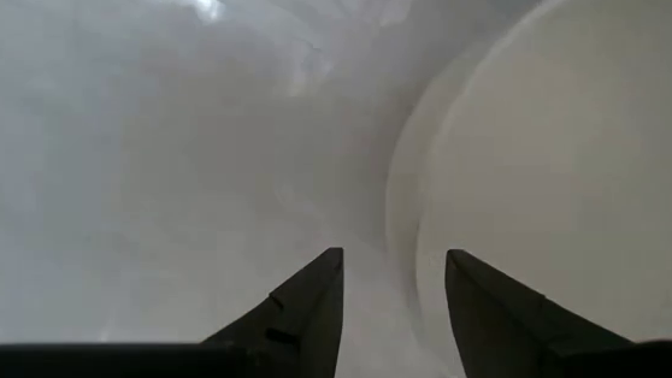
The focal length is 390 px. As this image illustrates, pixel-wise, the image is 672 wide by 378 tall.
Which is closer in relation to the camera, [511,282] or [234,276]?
[511,282]

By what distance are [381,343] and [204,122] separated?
0.497 feet

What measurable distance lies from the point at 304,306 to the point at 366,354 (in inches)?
6.55

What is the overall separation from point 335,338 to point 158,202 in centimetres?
11.3

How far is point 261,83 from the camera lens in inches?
6.58

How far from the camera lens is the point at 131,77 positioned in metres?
0.154

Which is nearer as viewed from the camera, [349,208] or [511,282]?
[511,282]

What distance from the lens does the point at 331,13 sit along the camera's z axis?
168 millimetres

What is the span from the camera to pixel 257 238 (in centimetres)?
18.3

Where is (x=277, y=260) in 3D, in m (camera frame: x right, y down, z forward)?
(-0.028, 0.035, 0.189)

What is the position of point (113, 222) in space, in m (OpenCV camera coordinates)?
(-0.092, 0.014, 0.164)

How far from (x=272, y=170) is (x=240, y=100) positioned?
33 millimetres

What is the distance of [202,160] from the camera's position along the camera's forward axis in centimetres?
16.8

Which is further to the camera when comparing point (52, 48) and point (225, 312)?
point (225, 312)

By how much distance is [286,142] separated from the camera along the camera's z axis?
0.578 ft

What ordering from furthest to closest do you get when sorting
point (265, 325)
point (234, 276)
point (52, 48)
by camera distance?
point (234, 276) → point (52, 48) → point (265, 325)

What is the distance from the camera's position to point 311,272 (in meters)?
0.086

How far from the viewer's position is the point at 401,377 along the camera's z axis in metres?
0.229

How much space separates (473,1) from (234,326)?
184mm

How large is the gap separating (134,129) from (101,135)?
0.039ft

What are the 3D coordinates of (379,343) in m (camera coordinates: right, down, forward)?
(0.025, 0.089, 0.218)

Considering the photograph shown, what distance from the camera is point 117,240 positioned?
166 mm

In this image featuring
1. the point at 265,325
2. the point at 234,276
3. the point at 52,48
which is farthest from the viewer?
the point at 234,276
